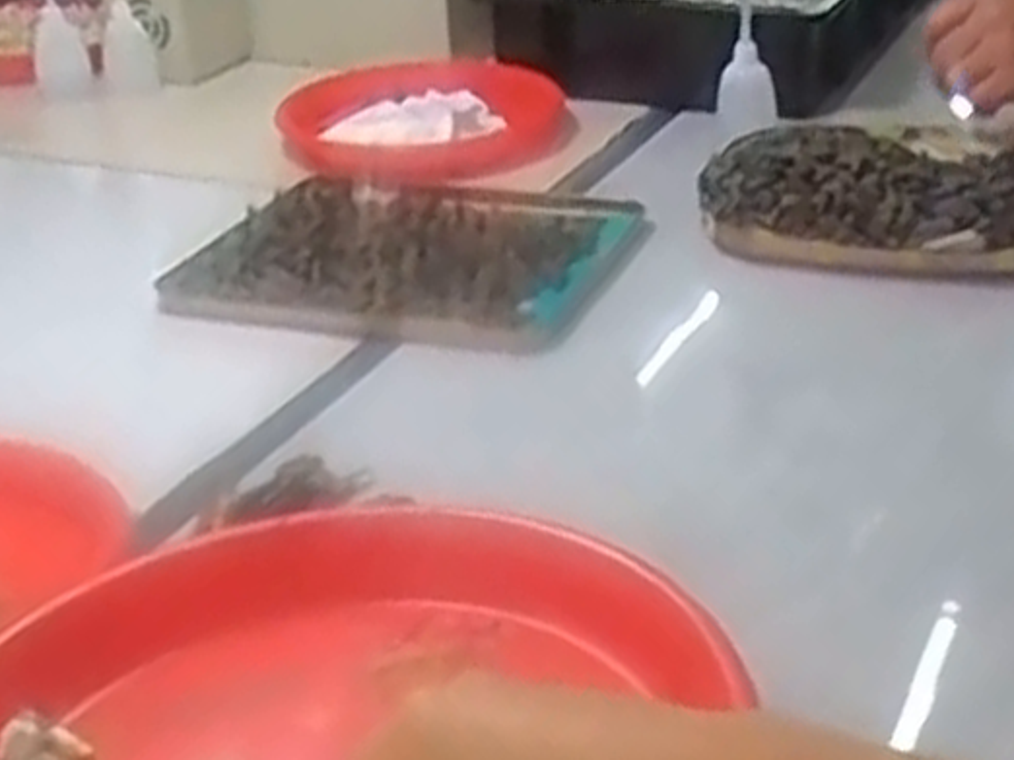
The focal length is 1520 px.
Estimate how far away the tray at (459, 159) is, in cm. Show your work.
Endpoints: (275, 127), (567, 113)
True span ≈ 23.1 cm
Span in pixels = √((567 − 275)² + (127 − 113)²) = 292 px
Distance = focal length × true span ÷ span in pixels = 1520 × 23.1 ÷ 292 = 120.2 cm
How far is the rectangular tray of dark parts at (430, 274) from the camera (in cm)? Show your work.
Endpoints: (155, 287), (644, 211)
True span ≈ 32.3 cm
Span in pixels = √((644 − 155)² + (287 − 211)²) = 495 px
Distance = focal length × true span ÷ span in pixels = 1520 × 32.3 ÷ 495 = 99.2 cm
